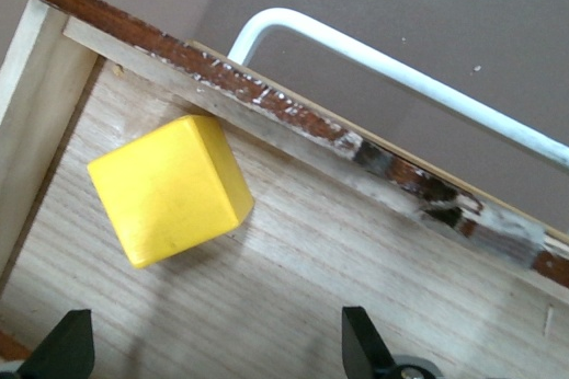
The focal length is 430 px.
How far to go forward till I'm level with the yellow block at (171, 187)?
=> 0.7 centimetres
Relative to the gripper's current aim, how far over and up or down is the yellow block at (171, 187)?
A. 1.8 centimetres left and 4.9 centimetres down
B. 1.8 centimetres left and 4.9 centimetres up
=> B
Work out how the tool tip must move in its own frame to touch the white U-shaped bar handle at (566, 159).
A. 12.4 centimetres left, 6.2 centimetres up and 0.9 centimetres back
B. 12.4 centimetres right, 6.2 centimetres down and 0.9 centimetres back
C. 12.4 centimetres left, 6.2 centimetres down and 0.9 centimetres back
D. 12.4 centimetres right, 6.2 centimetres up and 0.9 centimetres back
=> D
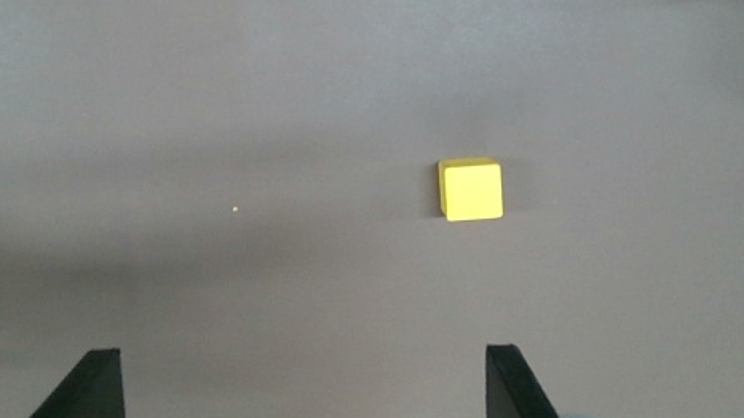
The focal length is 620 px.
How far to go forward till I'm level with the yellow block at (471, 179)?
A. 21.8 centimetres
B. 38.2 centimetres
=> B
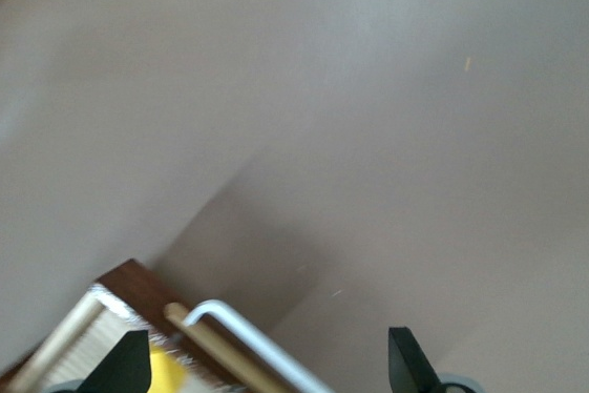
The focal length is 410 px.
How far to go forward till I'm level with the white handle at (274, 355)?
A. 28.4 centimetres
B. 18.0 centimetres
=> B
